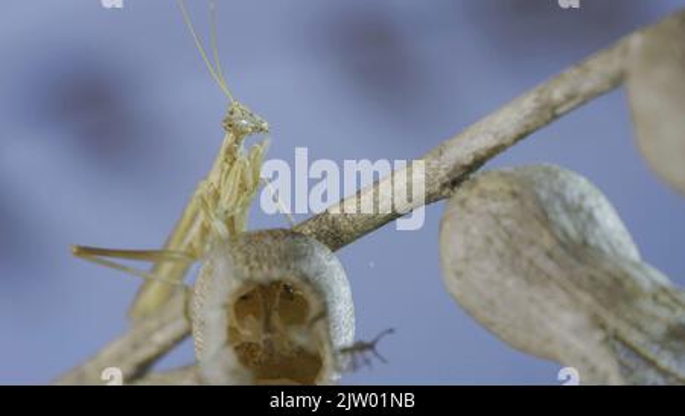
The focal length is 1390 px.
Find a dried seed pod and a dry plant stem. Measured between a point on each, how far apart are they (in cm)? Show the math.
Dried seed pod: pixel (271, 311), depth ≈ 10.4 cm
Dry plant stem: pixel (477, 147), depth ≈ 10.8 cm
Offset across the image ≈ 2.0 cm
Depth offset = 10.8 − 10.4 = 0.4 cm
Distance = √(offset across the image² + depth offset²) = √(2.0² + 0.4²) = 2.0 cm
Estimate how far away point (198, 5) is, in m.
0.129
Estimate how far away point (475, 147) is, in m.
0.108
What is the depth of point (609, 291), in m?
0.100
